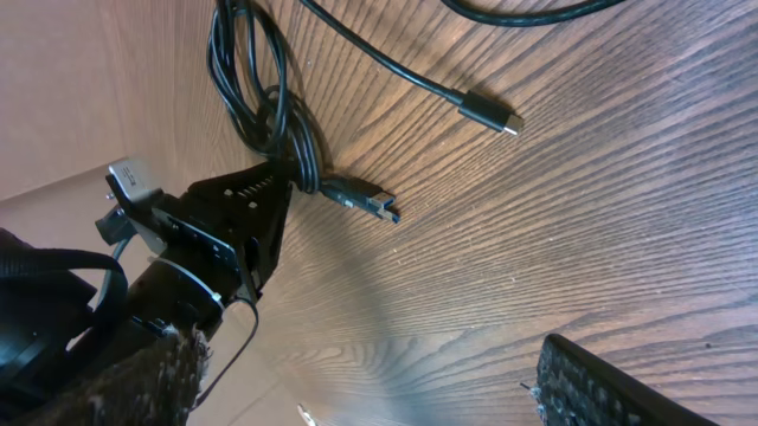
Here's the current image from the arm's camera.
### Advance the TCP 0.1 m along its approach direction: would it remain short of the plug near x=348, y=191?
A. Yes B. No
A

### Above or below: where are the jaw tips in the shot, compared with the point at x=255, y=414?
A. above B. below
A

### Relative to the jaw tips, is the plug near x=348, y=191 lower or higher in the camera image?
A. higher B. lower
A

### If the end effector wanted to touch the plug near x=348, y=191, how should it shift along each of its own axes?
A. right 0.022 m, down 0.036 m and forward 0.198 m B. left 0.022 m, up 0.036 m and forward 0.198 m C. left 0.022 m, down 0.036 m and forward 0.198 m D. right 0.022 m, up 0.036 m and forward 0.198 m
C

